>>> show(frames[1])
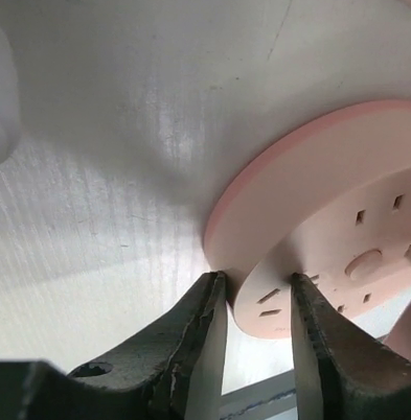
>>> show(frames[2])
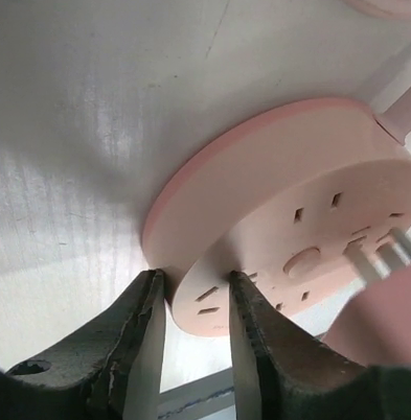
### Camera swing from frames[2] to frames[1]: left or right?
left

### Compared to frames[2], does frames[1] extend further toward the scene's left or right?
left

